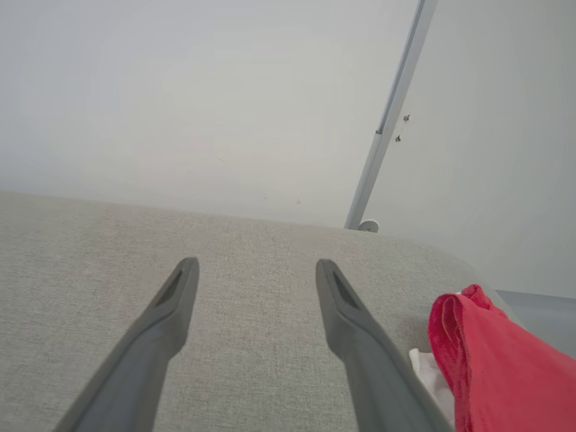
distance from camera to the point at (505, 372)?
around 8 inches
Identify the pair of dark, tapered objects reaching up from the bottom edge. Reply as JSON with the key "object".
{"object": "gripper fingers"}
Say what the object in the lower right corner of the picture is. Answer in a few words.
a piece of red fabric
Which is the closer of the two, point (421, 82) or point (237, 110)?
point (237, 110)
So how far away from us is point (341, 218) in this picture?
around 24 inches
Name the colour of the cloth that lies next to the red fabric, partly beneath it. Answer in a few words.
white
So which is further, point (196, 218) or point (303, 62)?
point (303, 62)
